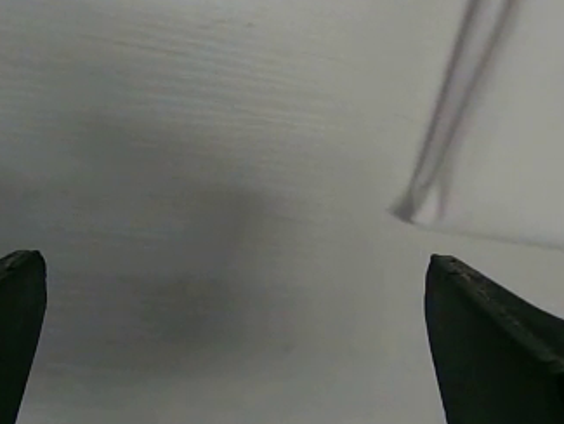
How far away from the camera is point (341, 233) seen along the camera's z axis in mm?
229

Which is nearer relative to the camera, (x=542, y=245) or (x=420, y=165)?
(x=420, y=165)

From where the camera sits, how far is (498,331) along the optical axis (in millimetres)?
104

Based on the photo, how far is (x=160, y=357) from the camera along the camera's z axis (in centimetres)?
23.0

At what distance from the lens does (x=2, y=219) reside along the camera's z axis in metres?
0.20

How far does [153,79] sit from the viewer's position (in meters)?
0.19

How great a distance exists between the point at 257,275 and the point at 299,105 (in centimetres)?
5.8

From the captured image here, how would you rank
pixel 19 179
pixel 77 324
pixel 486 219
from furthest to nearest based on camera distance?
pixel 486 219
pixel 77 324
pixel 19 179

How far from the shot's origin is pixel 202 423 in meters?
0.24

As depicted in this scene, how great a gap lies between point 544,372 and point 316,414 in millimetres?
179

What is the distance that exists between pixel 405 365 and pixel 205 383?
0.07 metres

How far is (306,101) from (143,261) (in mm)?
71

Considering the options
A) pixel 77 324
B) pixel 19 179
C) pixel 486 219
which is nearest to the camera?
pixel 19 179

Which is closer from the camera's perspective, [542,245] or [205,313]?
[205,313]

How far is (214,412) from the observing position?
245 millimetres

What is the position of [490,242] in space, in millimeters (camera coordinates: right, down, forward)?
(74, 11, 247)

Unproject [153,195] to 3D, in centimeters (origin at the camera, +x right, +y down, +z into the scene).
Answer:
(-3.9, -0.5, 20.7)

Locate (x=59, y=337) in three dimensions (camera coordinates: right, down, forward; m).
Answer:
(-0.071, 0.040, 0.217)

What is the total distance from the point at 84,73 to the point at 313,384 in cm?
13.7

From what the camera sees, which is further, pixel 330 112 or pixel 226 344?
pixel 226 344

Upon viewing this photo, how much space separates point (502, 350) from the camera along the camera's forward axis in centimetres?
10.2

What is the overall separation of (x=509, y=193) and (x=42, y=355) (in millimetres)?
165

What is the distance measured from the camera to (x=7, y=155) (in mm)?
191
